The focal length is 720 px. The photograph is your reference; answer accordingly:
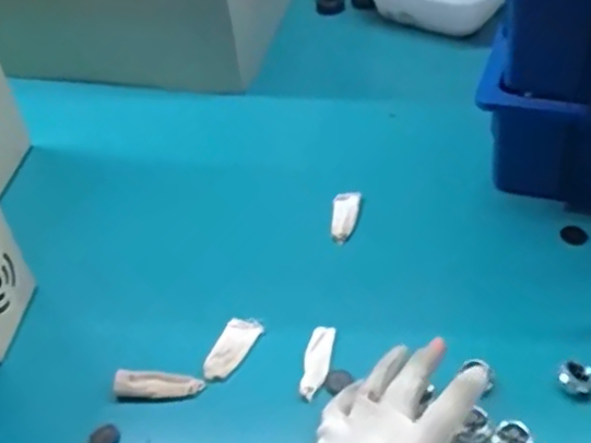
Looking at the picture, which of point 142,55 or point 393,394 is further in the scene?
point 142,55

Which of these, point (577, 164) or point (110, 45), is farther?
point (110, 45)

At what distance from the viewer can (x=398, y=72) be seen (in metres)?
0.84

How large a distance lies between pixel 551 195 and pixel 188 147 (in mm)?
369

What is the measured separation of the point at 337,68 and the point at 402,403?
49.3cm

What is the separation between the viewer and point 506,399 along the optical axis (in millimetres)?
512

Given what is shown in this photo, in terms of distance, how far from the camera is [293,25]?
0.93 metres

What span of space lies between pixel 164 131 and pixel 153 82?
91 millimetres

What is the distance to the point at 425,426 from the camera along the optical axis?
1.436ft

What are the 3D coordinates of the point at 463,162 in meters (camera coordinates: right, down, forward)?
(0.168, -0.059, 0.714)

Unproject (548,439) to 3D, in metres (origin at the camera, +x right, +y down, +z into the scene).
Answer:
(0.172, 0.148, 0.484)

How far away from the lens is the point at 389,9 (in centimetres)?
90.5

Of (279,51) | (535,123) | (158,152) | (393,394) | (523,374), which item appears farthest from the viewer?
(279,51)

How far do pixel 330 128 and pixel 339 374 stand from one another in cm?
30.0

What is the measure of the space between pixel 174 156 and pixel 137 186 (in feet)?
0.17

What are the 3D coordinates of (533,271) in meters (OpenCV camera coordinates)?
(0.201, 0.042, 0.602)

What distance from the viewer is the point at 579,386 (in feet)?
1.65

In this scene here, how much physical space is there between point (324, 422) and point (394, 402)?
54mm

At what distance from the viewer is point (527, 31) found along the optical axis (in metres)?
0.54

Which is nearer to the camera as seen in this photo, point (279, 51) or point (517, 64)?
point (517, 64)

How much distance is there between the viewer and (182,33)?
2.688ft

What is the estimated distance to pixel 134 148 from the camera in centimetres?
78.7

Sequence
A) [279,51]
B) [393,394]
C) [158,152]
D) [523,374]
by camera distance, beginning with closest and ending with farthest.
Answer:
[393,394]
[523,374]
[158,152]
[279,51]
